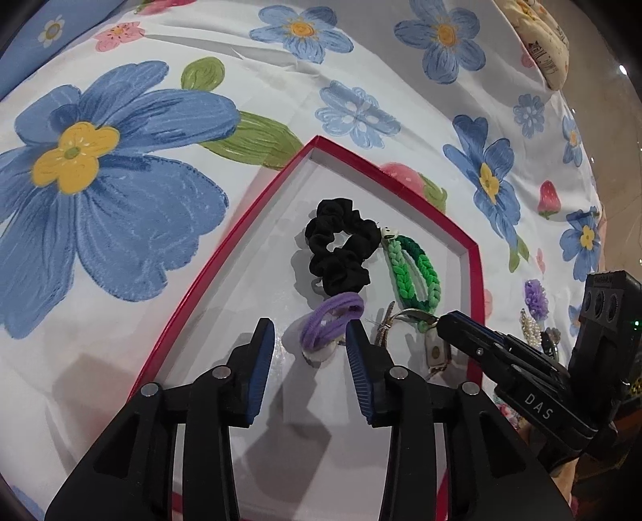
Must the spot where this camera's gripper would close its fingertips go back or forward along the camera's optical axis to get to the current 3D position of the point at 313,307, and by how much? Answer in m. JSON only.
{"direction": "forward", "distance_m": 0.026}

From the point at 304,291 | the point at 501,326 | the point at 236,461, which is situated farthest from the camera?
the point at 501,326

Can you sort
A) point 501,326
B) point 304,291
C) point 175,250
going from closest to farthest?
point 175,250
point 304,291
point 501,326

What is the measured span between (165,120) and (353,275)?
0.636 ft

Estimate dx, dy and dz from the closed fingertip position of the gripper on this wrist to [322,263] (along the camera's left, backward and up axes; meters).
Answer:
(-0.008, -0.019, 0.035)

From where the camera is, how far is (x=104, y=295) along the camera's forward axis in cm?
10.0

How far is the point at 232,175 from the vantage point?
0.167 m

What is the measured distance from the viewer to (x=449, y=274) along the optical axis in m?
0.226

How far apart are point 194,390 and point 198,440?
2.0 cm

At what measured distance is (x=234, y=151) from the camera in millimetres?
175

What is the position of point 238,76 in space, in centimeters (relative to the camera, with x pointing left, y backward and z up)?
(7.8, -20.7, 20.7)

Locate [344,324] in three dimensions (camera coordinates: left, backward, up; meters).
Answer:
(-0.021, -0.145, -0.037)

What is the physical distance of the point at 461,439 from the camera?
48mm

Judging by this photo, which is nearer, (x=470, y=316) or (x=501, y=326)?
(x=470, y=316)

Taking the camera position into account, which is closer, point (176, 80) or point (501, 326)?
point (176, 80)

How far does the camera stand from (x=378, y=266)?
0.194 m

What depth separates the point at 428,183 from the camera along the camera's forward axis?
10.42 inches

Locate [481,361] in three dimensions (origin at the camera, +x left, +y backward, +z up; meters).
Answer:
(-0.108, -0.119, -0.061)

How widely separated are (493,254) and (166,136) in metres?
0.408

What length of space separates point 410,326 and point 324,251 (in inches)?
3.75

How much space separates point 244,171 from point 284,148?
0.054 meters

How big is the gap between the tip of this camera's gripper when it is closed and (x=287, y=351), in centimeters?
2.1

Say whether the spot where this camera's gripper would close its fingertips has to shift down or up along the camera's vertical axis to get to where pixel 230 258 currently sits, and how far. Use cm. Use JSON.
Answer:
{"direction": "up", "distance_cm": 3.8}

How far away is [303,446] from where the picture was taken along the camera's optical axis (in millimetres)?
113

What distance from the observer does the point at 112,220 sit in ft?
0.383

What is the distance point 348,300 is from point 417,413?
0.290 feet

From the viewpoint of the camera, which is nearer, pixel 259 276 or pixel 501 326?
pixel 259 276
